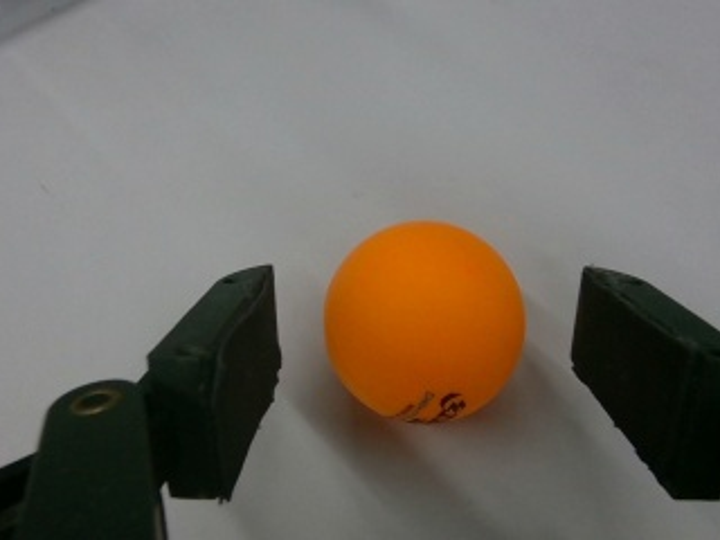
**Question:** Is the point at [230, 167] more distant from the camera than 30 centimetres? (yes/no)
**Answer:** No

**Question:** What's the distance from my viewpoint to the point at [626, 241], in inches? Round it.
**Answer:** 5 inches or so.

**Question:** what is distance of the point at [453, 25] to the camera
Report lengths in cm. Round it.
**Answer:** Maybe 17 centimetres.

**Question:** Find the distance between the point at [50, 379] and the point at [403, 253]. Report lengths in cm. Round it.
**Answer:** 9 centimetres

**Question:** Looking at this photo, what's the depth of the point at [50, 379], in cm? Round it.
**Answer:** Close to 12 centimetres.

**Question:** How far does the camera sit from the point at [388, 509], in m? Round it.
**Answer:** It's 0.10 metres away.

